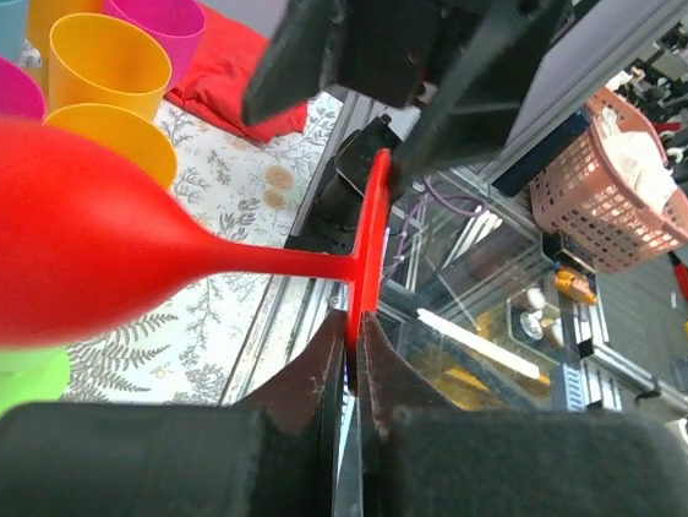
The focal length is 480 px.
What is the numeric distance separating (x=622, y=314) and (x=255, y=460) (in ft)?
10.337

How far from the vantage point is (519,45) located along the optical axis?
0.182 meters

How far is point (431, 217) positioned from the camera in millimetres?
745

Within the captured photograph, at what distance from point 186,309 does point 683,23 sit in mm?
966

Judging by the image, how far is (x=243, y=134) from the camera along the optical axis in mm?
619

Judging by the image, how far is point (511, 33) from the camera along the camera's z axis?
0.535ft

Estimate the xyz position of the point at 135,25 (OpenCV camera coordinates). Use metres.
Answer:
(-0.167, -0.187, 0.383)

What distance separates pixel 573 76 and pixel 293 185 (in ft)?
1.576

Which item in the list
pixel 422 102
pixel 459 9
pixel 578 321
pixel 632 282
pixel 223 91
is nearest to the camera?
pixel 459 9

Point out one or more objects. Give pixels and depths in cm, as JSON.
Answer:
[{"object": "bowl", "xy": [60, 248], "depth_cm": 13.1}]

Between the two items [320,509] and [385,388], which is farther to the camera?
[385,388]

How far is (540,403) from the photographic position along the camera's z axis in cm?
64.8

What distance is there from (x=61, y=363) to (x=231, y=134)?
1.146 ft

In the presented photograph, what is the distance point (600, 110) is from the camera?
853 millimetres

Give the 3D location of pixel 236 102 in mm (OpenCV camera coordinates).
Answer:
(-136, -198, 606)

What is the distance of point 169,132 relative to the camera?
56.5 centimetres

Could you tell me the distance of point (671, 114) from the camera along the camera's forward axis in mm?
1187

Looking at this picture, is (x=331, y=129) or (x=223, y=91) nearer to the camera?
(x=223, y=91)
